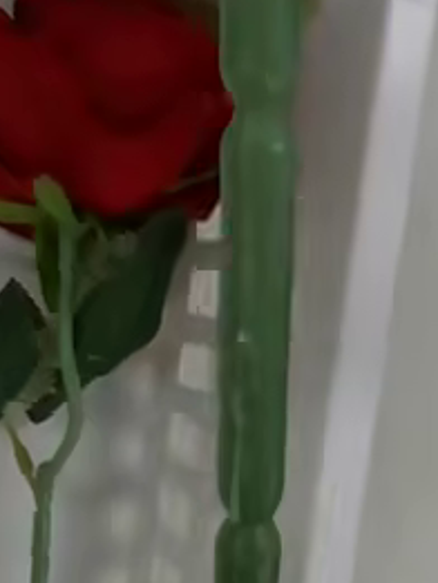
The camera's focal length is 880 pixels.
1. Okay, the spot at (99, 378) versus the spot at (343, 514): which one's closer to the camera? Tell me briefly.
The spot at (343, 514) is nearer.
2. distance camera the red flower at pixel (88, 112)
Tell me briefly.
Its depth is about 244 millimeters.
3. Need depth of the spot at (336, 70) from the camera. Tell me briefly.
Roughly 243 millimeters from the viewpoint.
